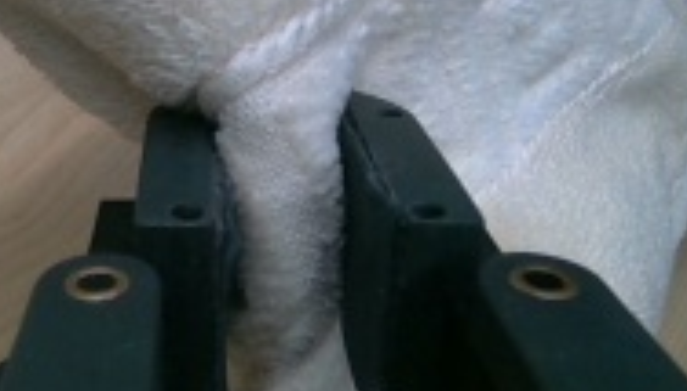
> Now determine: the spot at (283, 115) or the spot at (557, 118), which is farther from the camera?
The spot at (557, 118)
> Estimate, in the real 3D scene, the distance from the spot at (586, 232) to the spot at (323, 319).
1.9 inches
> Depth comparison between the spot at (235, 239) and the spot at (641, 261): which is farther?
The spot at (641, 261)
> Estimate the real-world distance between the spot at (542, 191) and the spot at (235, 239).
2.1 inches
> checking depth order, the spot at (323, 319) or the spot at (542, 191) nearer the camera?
The spot at (323, 319)
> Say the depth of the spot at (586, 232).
4.9 inches
